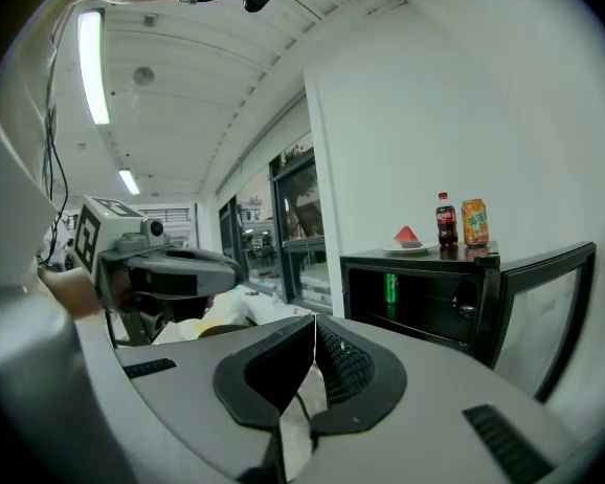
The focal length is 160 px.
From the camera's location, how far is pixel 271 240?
78.56 inches

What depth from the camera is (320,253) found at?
1.444 meters

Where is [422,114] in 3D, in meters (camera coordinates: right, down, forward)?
(0.505, -0.553, 0.459)

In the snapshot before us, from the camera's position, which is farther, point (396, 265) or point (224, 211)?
point (224, 211)

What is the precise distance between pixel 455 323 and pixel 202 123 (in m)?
2.951

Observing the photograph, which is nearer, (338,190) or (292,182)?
(338,190)

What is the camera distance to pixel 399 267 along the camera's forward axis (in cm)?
29.1

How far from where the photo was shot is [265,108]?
1.408 metres

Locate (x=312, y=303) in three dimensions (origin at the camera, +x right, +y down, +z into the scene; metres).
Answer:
(0.097, 0.632, 1.581)

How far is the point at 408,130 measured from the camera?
20.62 inches

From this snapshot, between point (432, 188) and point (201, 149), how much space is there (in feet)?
10.527

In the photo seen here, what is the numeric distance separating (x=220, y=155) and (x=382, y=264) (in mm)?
3066

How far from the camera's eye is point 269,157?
67.99 inches

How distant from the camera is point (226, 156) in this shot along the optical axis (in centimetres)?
226.4

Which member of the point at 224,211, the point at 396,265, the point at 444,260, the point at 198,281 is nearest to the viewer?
the point at 198,281

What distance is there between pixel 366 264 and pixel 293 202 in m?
1.351

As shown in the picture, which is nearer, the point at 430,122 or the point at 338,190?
the point at 430,122

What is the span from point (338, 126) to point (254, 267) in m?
2.268

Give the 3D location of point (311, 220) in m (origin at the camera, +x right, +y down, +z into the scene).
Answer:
(0.082, -0.199, 1.458)

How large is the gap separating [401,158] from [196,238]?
5.533 m

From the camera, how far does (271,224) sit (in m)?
1.937

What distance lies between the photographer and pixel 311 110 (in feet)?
3.052

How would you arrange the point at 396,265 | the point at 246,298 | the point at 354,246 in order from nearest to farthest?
the point at 396,265 → the point at 354,246 → the point at 246,298
